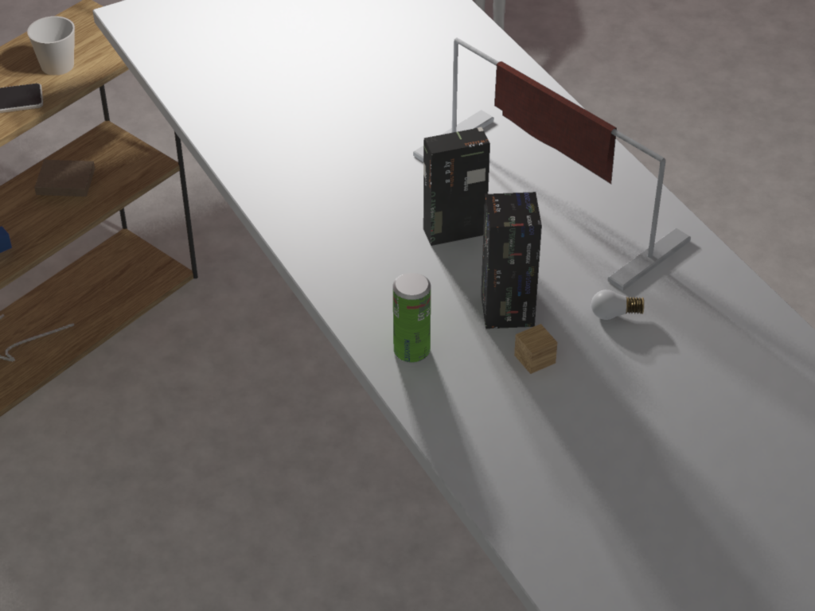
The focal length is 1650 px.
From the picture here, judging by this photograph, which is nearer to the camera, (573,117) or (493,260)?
(493,260)

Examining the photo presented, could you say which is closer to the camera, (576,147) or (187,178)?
(576,147)

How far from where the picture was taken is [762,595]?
6.771 ft

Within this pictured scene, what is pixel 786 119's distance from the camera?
163.67 inches

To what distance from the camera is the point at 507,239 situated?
228.2cm

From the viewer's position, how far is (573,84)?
426.5 cm

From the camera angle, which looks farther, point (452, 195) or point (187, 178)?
point (187, 178)

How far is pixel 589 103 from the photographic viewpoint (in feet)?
13.810

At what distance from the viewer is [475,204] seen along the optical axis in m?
2.501

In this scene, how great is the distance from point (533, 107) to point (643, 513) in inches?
26.97

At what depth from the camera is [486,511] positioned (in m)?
2.161

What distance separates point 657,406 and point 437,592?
96.4cm

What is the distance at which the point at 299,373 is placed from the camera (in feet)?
11.580

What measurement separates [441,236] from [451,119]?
1.026ft

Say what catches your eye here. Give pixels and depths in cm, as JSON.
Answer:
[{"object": "block", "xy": [536, 348], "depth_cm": 231.5}, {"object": "box", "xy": [455, 184], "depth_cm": 246.1}]

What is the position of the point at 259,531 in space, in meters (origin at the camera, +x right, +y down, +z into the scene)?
(-0.290, 0.443, 3.224)

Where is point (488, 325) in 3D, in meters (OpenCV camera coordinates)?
(0.118, 0.030, 2.398)

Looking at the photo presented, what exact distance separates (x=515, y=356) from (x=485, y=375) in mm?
58
